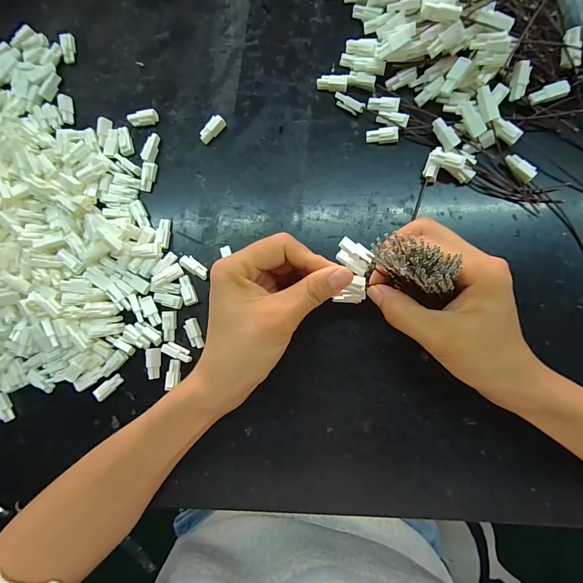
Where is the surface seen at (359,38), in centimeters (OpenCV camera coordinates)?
(5.6, -20.9, 28.0)

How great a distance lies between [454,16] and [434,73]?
35 mm

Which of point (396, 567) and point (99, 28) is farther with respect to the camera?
point (99, 28)

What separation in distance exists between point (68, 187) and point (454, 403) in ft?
1.191

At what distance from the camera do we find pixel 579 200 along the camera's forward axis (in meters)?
0.258

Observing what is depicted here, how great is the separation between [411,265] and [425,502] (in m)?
0.185

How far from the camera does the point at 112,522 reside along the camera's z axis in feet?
0.788

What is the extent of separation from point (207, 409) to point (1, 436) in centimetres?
23.3

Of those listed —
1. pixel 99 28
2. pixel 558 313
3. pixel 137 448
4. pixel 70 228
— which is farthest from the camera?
pixel 99 28

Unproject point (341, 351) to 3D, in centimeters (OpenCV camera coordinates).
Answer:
(4.0, 4.7, 27.1)

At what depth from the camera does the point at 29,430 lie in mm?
304

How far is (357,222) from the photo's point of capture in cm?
27.9

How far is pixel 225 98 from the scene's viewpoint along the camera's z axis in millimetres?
304

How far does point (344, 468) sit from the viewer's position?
0.867ft

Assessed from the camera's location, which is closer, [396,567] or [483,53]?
[483,53]

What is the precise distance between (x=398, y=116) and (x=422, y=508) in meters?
0.303

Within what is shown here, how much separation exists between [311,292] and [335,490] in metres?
0.164

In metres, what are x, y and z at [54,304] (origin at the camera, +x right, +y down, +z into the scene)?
(-0.199, 0.011, 0.285)

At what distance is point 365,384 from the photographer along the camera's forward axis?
0.873 feet

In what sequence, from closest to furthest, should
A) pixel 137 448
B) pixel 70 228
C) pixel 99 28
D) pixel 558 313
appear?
pixel 137 448, pixel 558 313, pixel 70 228, pixel 99 28

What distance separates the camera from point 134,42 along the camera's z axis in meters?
0.322

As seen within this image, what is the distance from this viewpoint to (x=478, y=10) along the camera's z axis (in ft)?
0.779

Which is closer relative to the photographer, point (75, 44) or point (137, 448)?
point (137, 448)
